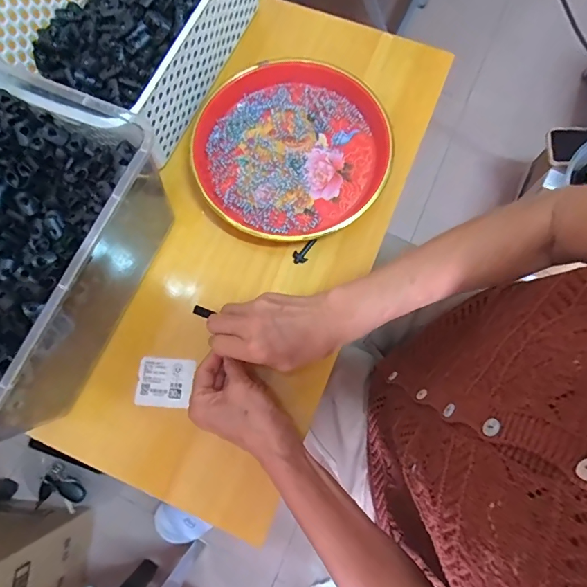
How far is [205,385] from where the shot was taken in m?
0.38

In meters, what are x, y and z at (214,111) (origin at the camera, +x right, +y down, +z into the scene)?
(-0.094, -0.215, 0.482)

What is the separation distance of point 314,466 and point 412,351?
178 mm

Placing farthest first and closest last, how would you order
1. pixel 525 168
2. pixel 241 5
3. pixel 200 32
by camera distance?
pixel 525 168, pixel 241 5, pixel 200 32

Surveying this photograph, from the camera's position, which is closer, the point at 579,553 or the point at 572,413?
the point at 579,553

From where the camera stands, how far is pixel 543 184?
83.9 cm

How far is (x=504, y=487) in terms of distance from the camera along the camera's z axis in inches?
8.97

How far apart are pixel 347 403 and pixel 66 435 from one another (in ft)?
0.97

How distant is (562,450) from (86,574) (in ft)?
3.20

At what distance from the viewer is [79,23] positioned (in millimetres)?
456

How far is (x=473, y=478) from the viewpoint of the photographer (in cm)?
25.3

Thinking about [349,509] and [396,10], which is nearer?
[349,509]

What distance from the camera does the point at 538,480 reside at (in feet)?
0.70

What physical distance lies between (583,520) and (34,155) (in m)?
0.48

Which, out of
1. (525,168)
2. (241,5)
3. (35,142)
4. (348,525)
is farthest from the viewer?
(525,168)

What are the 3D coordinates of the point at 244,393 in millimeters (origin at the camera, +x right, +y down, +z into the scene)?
(-42, 87, 353)

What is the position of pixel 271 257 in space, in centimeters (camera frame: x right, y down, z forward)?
(-2.5, -4.0, 45.2)

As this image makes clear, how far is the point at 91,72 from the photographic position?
441mm

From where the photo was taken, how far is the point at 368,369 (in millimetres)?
507

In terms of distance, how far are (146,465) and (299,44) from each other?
540mm

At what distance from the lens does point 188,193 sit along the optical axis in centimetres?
46.9

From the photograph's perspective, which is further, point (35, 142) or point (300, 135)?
point (300, 135)

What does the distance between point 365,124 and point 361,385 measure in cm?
30.6
